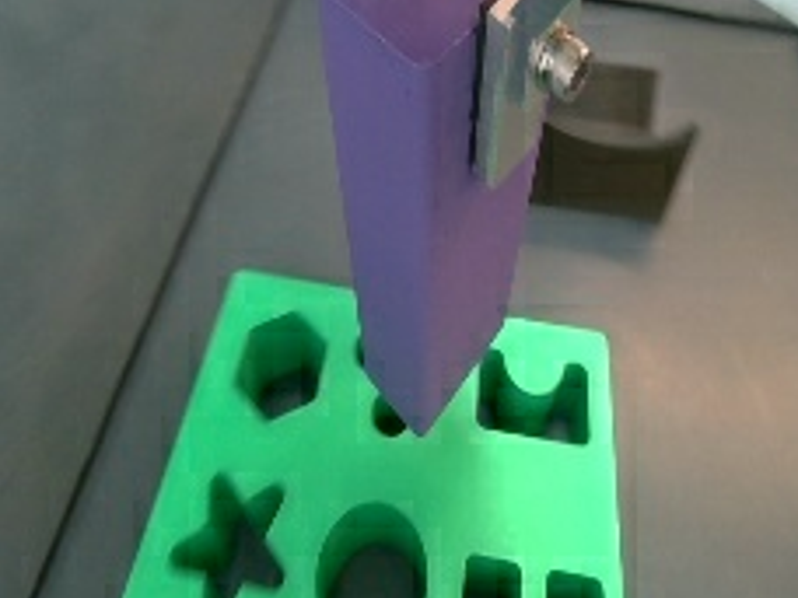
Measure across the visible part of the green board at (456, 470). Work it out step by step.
True size ~ 22.9 cm
Opposite edges: (169, 470), (614, 470)
Size in pixels = 614 - 169 = 445 px
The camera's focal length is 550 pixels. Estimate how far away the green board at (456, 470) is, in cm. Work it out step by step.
Depth = focal length * true size / size in pixels = 550 * 22.9 / 445 = 28.3 cm
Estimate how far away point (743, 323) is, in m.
0.391
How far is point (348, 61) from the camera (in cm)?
12.4
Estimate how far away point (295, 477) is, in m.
0.278
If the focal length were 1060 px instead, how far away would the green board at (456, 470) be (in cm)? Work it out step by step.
Depth = focal length * true size / size in pixels = 1060 * 22.9 / 445 = 54.5 cm
